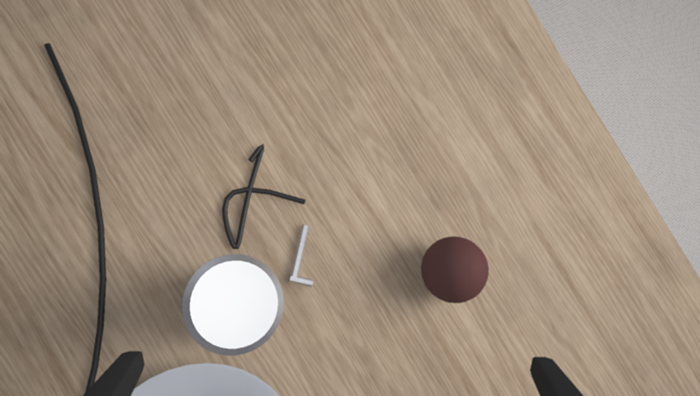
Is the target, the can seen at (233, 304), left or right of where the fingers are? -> left
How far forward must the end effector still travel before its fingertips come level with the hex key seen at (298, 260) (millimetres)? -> 271
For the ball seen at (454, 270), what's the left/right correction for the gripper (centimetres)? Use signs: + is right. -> 8.7
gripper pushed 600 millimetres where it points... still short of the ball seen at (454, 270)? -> no
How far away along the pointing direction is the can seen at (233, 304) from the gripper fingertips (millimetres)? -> 137
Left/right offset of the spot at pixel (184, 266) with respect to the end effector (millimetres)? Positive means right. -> -123
